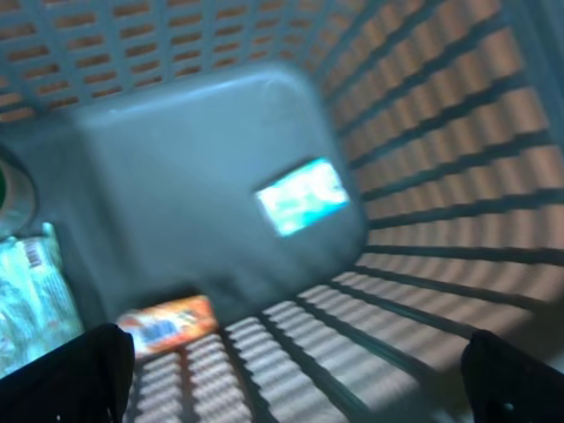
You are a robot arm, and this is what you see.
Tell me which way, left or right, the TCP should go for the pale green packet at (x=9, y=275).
left
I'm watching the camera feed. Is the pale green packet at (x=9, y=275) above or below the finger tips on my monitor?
above
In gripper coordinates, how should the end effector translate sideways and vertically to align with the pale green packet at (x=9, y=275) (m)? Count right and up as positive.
[-0.223, -0.102]
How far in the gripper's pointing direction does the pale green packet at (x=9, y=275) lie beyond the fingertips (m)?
0.172
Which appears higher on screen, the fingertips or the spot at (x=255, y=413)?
the fingertips
